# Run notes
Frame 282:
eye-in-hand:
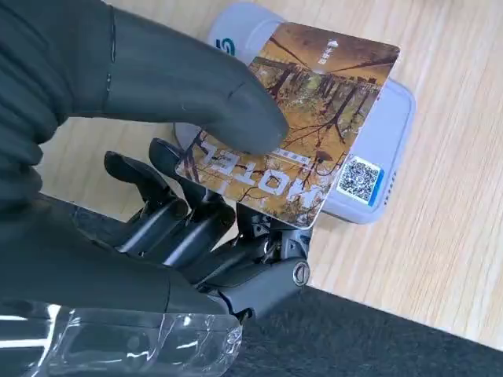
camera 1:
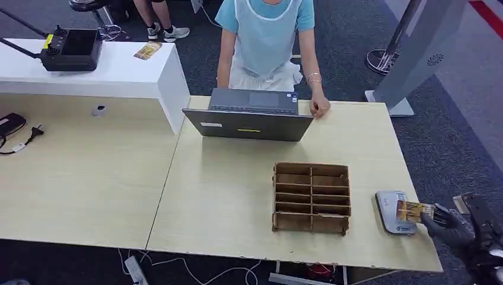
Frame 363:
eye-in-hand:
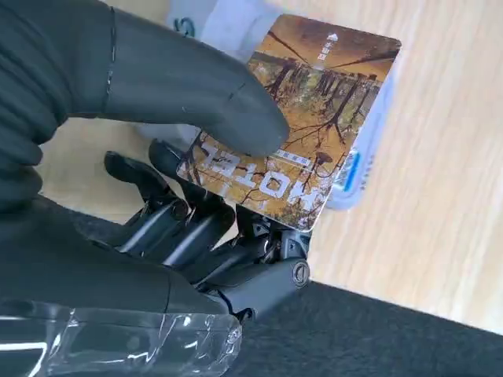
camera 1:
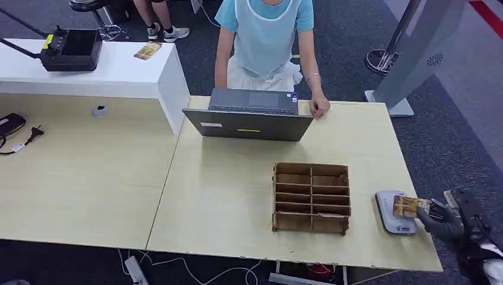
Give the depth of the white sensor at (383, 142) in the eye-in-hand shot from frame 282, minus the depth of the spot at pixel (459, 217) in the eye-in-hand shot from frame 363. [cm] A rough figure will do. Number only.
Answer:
-4
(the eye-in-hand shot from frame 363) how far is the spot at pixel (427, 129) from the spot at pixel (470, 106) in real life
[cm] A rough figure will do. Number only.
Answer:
4
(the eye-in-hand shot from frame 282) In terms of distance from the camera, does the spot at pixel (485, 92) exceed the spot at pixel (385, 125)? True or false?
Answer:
True.
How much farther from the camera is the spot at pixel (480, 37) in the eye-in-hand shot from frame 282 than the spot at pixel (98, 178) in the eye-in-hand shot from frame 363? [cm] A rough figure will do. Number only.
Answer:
6
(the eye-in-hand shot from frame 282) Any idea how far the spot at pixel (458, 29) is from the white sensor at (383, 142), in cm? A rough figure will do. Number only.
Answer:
13
